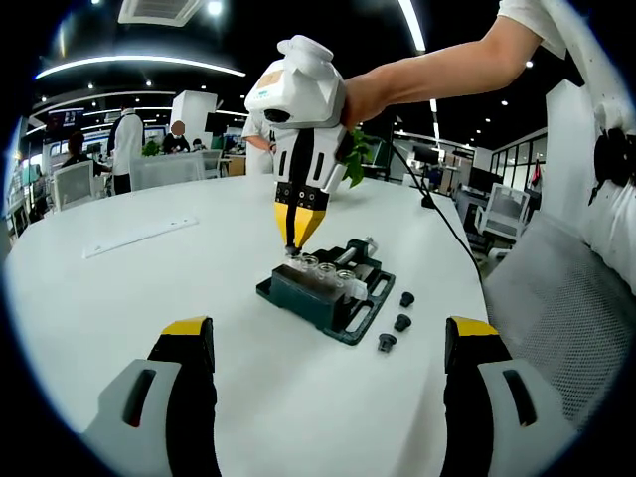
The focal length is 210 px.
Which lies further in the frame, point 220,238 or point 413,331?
point 220,238

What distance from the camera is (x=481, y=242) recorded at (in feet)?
6.978

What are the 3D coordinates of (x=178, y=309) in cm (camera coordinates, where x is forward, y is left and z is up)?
(18.7, 17.2, -8.9)

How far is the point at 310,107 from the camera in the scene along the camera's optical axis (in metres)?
0.150

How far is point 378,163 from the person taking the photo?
6.236 feet

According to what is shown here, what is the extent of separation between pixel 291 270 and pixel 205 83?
6421 mm

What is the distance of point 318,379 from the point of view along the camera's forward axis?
14.8 centimetres

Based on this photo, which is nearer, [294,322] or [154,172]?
[294,322]

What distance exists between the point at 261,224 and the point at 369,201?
51.2 centimetres

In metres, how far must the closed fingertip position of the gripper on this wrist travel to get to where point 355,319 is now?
0.118

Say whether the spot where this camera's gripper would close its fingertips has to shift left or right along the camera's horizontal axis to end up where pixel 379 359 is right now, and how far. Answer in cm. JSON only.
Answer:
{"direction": "right", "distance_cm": 4.7}

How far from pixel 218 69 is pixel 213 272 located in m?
5.022

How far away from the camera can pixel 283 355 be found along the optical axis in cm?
16.8

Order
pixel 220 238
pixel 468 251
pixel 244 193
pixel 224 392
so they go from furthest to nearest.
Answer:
pixel 244 193 → pixel 468 251 → pixel 220 238 → pixel 224 392

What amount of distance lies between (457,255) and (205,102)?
666.6 cm

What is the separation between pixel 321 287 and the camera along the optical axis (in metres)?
0.203

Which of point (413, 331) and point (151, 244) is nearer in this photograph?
point (413, 331)

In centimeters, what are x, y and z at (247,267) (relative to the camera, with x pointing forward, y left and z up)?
(29.8, 11.9, -5.3)

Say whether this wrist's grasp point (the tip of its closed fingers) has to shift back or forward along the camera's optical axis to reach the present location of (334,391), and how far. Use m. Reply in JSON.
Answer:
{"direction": "forward", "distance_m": 0.022}

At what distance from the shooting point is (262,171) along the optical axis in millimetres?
1483

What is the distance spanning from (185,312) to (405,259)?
371mm

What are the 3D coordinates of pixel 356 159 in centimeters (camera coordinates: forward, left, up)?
(65.9, -9.6, 23.9)

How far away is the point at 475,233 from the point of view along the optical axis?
7.193 ft

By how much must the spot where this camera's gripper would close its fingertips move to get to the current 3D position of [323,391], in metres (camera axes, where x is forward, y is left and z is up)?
(0.021, 0.007, -0.071)

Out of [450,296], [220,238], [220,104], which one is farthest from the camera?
[220,104]

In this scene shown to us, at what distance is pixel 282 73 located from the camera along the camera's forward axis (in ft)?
0.426

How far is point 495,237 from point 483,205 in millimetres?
706
